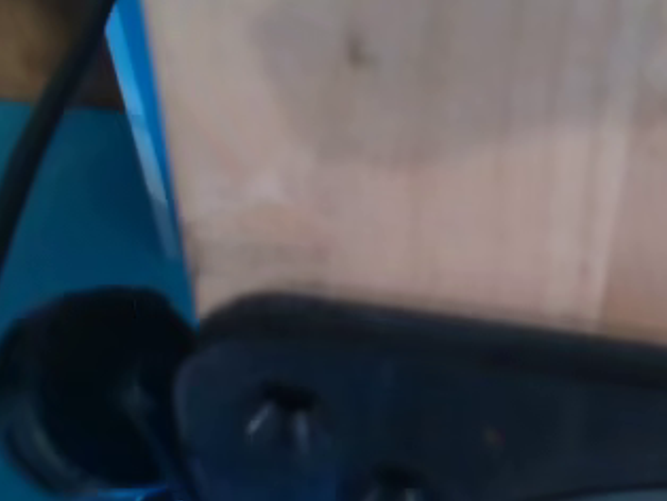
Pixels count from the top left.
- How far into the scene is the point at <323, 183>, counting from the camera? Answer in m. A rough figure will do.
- 0.12 metres
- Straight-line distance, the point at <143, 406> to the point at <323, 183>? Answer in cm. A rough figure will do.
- 4 centimetres
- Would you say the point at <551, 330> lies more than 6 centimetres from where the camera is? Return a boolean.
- true
